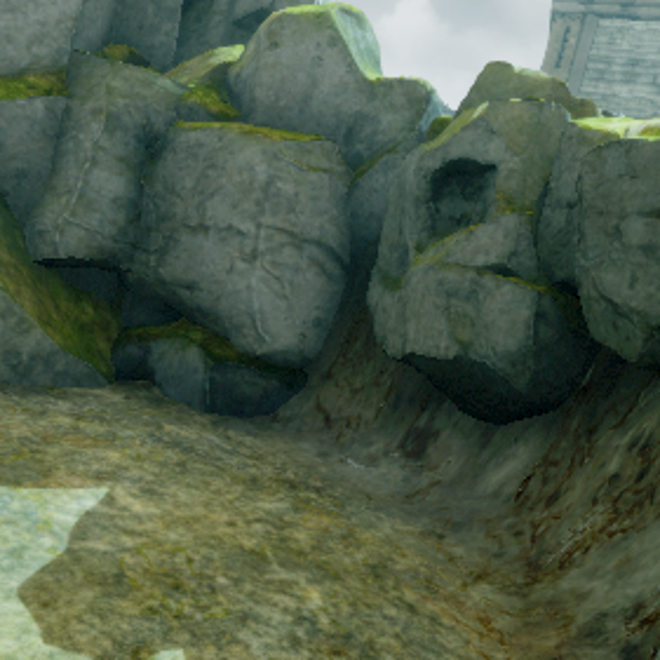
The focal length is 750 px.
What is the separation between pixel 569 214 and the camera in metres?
11.9

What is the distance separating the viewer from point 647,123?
37.1 feet

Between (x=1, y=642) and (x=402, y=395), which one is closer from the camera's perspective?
(x=1, y=642)

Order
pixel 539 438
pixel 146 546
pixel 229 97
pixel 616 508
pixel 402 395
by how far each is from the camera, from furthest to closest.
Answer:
pixel 229 97
pixel 402 395
pixel 539 438
pixel 616 508
pixel 146 546

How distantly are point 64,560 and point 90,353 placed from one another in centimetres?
839

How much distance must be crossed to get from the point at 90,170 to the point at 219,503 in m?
8.58

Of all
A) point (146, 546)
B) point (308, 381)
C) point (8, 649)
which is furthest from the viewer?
point (308, 381)

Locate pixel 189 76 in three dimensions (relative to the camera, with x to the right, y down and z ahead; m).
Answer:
(-3.64, -6.38, 18.91)

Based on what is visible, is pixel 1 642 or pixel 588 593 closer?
pixel 1 642

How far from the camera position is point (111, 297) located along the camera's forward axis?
17552mm

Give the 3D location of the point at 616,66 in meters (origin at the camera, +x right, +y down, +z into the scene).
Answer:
(16.97, -15.91, 49.68)

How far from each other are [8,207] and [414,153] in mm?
8737

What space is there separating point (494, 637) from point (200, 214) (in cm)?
1039

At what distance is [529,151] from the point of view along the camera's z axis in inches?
501

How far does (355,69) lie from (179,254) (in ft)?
18.1

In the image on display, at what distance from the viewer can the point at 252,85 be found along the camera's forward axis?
16.6m

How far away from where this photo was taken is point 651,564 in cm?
905

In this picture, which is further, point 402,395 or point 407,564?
point 402,395

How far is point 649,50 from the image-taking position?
50265 millimetres

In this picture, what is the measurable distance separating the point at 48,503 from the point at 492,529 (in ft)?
20.9

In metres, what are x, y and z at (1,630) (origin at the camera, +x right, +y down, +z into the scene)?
(-3.08, 2.82, 6.55)

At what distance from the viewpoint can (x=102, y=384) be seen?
51.5 ft

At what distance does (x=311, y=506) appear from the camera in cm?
1156
